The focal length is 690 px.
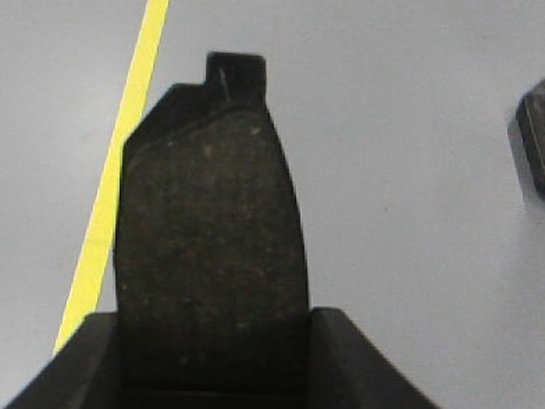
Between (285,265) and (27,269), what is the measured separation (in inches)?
41.03

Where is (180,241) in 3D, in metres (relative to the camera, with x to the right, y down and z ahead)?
(-0.018, 0.007, 0.133)

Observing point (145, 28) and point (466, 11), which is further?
point (466, 11)

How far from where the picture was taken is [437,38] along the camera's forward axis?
1.586 metres

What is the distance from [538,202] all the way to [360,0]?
62.6 cm

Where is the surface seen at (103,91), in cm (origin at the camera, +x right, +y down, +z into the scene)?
(-33.5, -22.5, 133.4)

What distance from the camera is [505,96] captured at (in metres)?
1.506

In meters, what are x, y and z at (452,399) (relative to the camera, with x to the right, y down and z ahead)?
(0.277, 0.303, 1.105)

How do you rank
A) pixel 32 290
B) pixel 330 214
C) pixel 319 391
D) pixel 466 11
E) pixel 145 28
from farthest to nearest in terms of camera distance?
pixel 466 11 → pixel 145 28 → pixel 330 214 → pixel 32 290 → pixel 319 391

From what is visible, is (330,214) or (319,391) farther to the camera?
(330,214)

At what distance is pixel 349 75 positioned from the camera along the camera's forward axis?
1.471 metres

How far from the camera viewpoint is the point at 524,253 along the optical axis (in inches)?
50.22

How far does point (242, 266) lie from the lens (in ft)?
0.434

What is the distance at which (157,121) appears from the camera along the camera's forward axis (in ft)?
0.462

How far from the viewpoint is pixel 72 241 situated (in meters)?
1.123

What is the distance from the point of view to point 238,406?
0.135 m

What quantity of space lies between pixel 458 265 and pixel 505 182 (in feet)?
0.760

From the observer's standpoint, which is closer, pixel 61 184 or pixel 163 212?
pixel 163 212

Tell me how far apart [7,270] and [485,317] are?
31.16 inches

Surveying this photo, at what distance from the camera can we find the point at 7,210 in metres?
1.137

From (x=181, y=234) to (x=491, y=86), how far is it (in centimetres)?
149.2

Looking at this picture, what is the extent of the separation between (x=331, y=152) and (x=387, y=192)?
0.430ft

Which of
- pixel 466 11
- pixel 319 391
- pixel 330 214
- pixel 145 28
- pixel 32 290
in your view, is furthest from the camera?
pixel 466 11
